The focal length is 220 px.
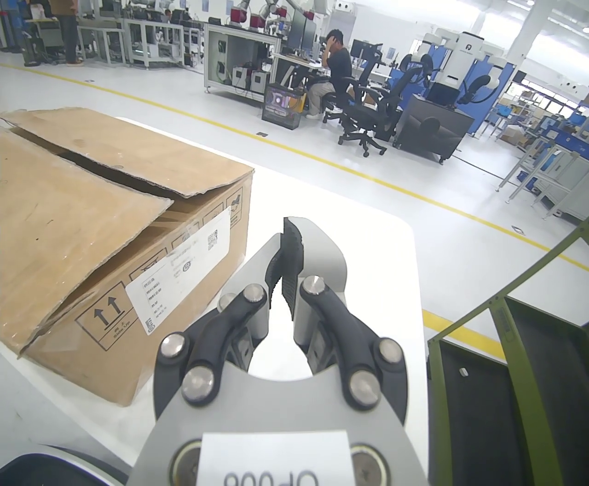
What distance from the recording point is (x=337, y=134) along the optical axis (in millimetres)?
2955

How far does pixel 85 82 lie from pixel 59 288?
4409mm

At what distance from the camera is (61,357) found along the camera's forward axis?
123 millimetres

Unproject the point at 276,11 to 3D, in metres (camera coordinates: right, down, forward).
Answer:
(-0.087, -2.995, 2.774)

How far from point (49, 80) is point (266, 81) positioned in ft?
10.063

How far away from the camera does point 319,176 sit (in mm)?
2028

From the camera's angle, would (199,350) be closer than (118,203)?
Yes

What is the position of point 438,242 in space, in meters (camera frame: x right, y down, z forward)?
(1.178, 0.052, 1.637)

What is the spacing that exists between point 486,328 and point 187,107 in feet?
11.577

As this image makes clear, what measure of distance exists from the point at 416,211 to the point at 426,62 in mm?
2059

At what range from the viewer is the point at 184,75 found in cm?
394.3

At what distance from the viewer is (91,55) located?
385.3 cm

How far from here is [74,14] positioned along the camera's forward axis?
3.056 meters

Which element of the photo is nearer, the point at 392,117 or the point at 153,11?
the point at 392,117

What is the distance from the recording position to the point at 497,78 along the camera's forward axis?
2.402m

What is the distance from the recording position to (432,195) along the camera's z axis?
2.188 meters

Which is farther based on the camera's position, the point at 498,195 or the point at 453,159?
the point at 453,159

